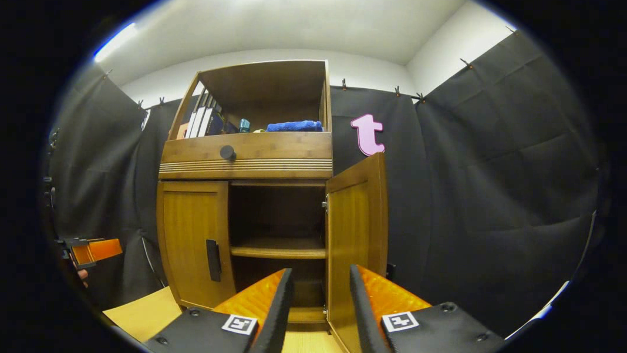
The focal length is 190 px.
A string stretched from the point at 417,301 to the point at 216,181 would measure 51.2 cm.
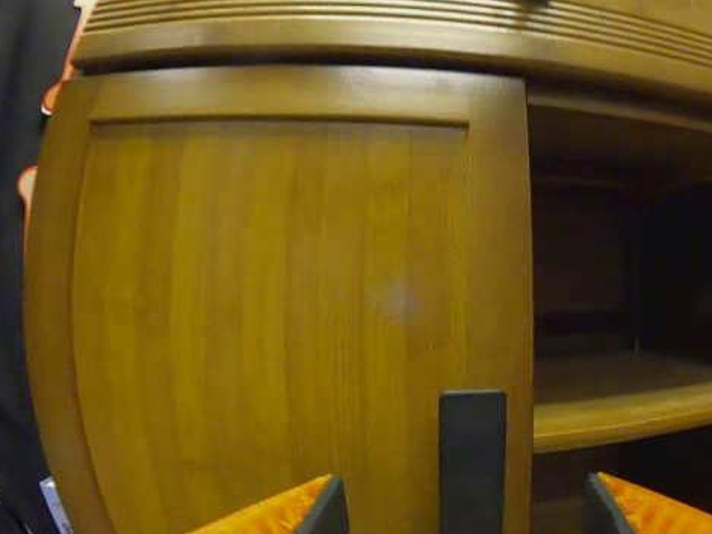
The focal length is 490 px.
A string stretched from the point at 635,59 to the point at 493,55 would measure 9.1 cm.
